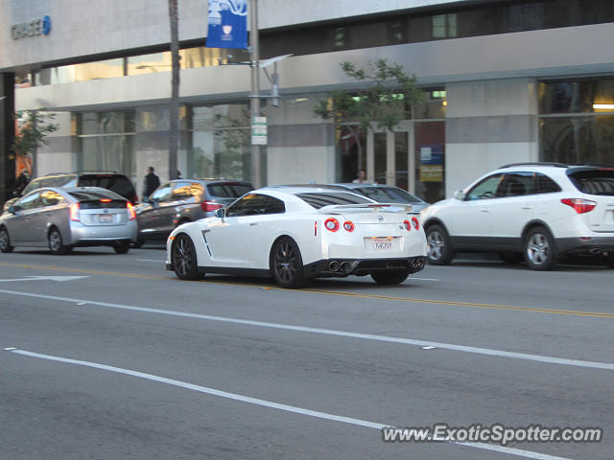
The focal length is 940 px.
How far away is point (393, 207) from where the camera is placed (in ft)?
43.1

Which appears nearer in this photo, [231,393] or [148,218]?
[231,393]

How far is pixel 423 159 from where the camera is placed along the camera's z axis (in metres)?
28.8

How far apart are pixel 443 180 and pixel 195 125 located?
12.3 meters

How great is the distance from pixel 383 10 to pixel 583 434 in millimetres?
23183

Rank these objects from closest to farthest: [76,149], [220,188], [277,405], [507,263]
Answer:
[277,405] < [507,263] < [220,188] < [76,149]

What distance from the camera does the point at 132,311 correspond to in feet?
37.0

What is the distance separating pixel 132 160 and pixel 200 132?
4901mm

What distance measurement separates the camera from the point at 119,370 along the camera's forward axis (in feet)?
25.6

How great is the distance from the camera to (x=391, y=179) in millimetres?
29719

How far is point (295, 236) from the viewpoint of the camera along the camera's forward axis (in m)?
12.9

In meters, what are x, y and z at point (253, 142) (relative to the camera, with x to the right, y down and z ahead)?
(-1.51, -2.49, 26.75)

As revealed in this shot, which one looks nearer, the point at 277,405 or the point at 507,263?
the point at 277,405

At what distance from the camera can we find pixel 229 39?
87.8ft

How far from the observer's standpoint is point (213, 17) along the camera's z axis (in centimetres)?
2650

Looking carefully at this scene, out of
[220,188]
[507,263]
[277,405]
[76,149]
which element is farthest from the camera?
[76,149]

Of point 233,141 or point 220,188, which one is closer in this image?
point 220,188

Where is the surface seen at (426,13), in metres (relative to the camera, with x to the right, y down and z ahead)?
(3.50, -6.34, 27.67)

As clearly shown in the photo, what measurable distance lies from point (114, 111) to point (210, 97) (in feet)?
28.0

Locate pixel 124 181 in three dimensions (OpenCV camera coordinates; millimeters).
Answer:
(-5166, -1369, 26703)

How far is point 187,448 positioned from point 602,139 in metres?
21.3

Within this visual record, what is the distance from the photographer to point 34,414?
21.0 feet

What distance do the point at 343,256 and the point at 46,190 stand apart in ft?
39.2
